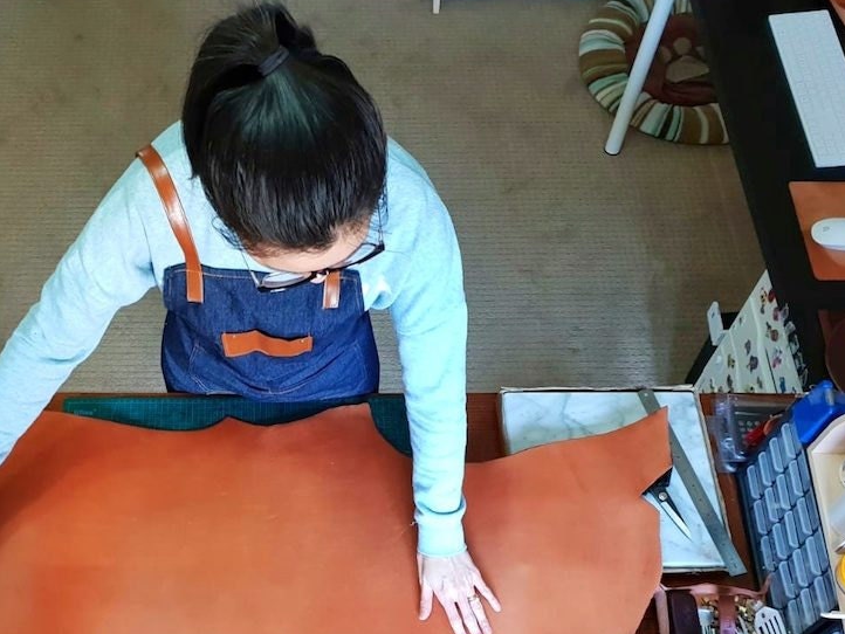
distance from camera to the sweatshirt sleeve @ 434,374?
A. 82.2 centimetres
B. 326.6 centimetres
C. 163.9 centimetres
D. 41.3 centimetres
C.
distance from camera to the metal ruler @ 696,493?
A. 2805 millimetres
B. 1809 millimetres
B.
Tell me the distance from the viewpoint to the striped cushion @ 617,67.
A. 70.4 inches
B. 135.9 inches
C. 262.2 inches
B.
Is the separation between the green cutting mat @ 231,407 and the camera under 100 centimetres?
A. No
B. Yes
A.
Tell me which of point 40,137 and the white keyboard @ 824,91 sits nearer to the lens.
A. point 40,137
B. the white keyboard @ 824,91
B.
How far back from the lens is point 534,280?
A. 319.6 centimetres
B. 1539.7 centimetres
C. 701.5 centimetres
A.
